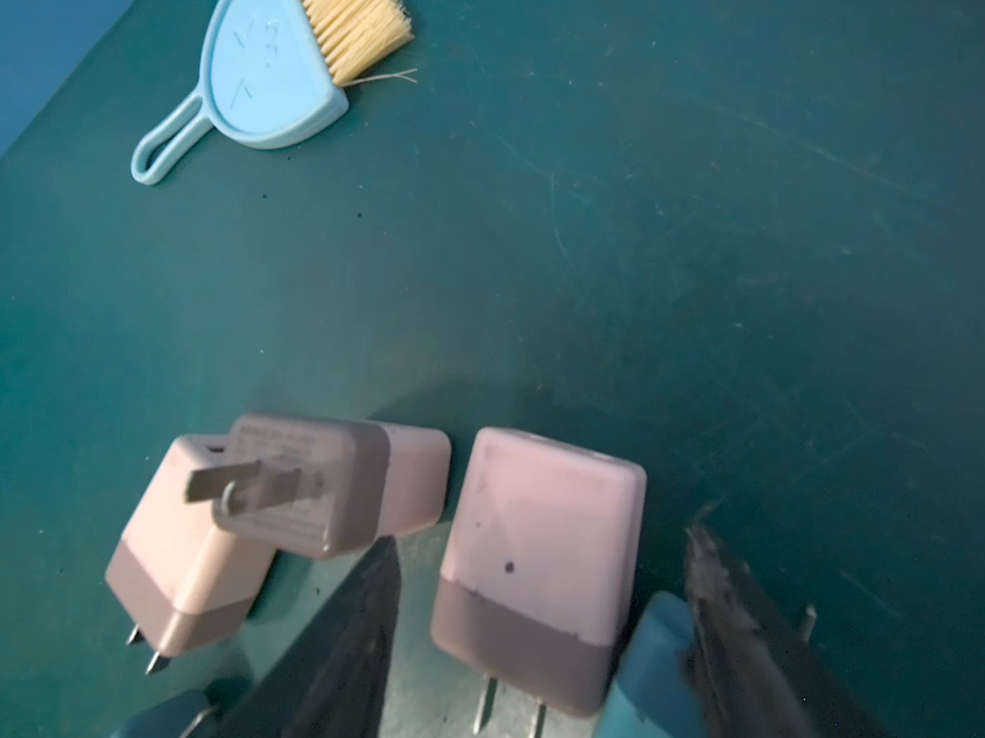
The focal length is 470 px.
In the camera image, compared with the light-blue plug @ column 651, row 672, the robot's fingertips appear higher.
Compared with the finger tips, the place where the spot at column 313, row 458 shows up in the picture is higher.
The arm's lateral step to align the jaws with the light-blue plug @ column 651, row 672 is 2.2 cm to the right.
